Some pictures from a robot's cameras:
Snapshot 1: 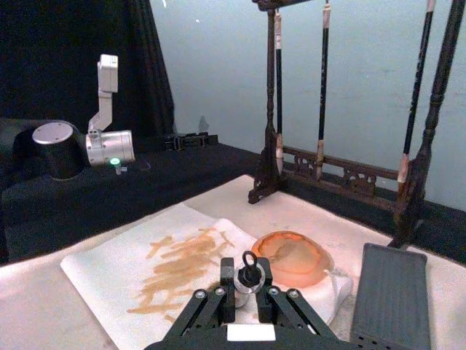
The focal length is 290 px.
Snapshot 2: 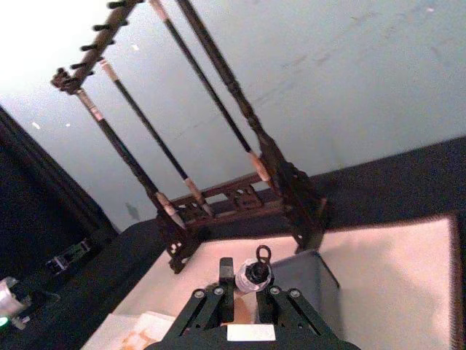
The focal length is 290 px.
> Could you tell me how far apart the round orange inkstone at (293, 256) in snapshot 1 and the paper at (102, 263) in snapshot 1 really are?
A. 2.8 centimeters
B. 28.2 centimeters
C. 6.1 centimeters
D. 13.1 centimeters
B
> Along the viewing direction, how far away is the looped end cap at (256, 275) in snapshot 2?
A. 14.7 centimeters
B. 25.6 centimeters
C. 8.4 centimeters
A
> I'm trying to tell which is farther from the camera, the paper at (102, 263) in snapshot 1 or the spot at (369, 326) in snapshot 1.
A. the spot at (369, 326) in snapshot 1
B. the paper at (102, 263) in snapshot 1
B
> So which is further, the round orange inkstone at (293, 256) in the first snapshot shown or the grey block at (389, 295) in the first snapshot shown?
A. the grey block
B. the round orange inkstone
B
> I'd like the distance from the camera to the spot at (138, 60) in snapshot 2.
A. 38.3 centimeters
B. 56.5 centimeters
B
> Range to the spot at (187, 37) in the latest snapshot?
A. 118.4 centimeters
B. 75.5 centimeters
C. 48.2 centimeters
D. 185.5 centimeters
C
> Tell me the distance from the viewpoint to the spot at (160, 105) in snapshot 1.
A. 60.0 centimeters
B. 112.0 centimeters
B
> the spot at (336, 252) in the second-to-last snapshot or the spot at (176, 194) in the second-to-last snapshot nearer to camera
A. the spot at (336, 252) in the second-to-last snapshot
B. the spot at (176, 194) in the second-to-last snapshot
A
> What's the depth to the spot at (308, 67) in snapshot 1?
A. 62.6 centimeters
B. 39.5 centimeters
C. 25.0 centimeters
A
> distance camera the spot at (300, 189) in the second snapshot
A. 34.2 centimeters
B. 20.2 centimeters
A
